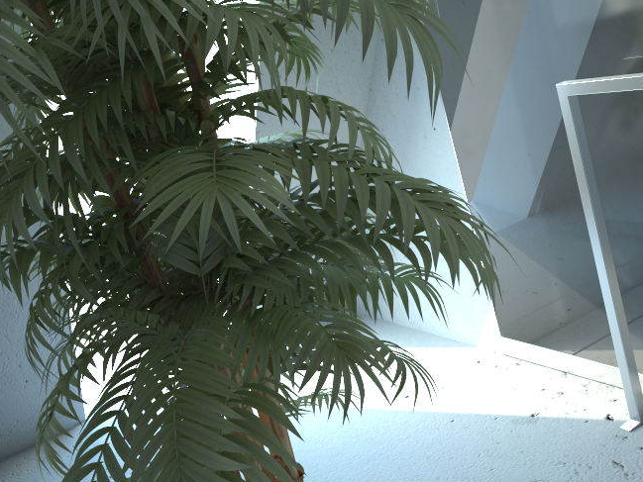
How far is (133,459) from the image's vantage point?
0.96m

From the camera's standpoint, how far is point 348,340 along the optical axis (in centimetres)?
106

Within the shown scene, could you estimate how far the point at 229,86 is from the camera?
1309 mm

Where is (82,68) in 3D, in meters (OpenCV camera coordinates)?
(-0.32, -0.23, 1.16)

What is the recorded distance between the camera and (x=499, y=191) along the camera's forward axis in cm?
254

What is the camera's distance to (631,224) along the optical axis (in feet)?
7.14

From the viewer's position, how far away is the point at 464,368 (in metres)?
2.78

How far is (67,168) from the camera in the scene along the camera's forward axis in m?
1.14

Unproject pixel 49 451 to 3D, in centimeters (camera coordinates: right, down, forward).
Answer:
(-46, 36, 148)

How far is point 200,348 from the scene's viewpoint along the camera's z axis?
1.06 metres

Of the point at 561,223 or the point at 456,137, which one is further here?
the point at 456,137

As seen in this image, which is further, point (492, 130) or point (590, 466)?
point (492, 130)

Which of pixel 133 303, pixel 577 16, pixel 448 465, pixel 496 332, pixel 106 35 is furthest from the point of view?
pixel 496 332

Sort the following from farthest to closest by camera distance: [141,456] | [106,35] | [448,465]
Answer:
[448,465] → [106,35] → [141,456]

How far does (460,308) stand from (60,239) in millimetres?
1850

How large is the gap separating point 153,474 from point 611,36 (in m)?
1.54

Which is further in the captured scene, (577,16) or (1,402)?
(1,402)

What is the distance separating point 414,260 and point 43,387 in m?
2.15

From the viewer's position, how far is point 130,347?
1.33 metres

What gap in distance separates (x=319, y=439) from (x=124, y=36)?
6.28 ft

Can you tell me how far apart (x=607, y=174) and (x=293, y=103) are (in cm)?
126

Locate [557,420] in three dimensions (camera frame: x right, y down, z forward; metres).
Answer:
(0.61, 0.46, 2.34)

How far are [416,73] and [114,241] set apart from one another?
5.44 ft
